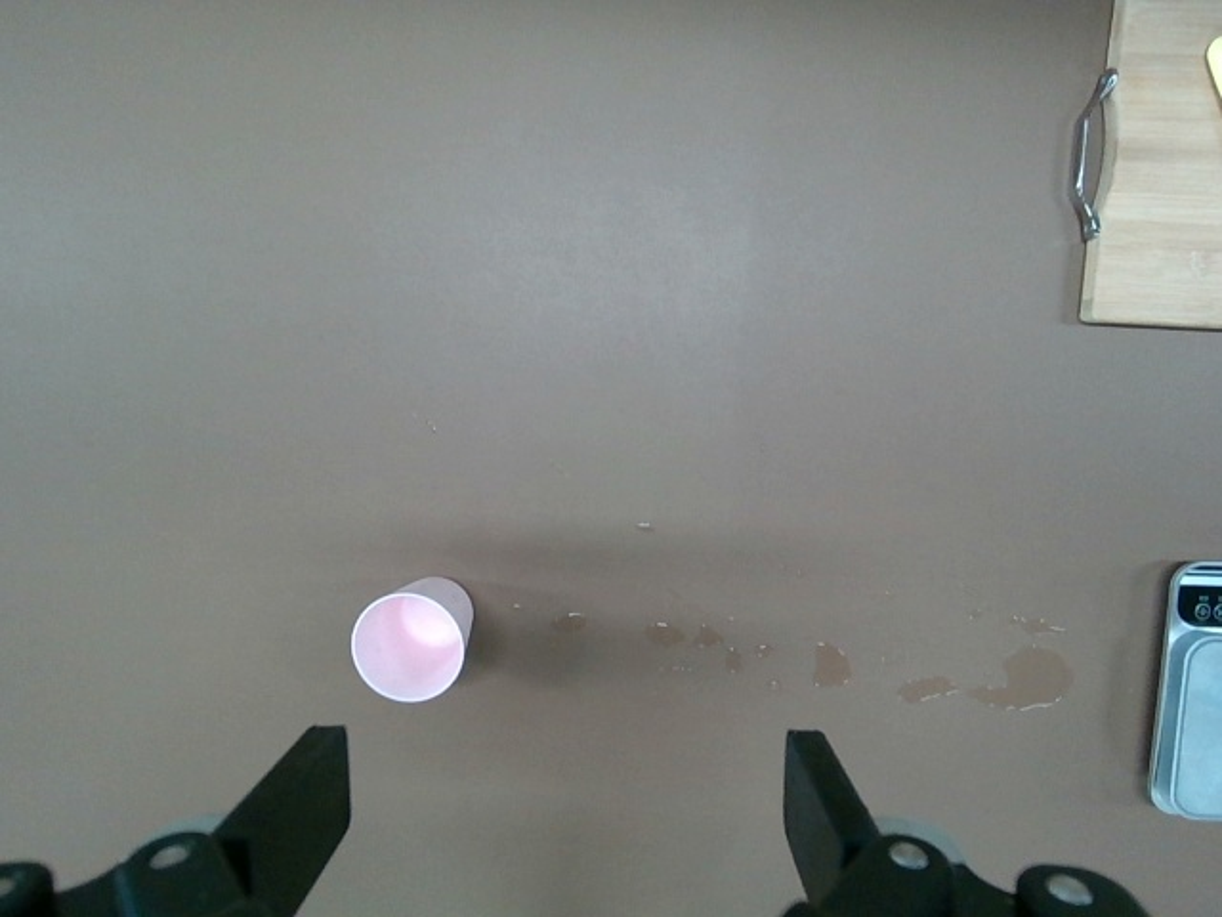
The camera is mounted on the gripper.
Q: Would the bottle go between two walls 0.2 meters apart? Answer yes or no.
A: not in view
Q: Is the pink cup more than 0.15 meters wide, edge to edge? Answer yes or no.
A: no
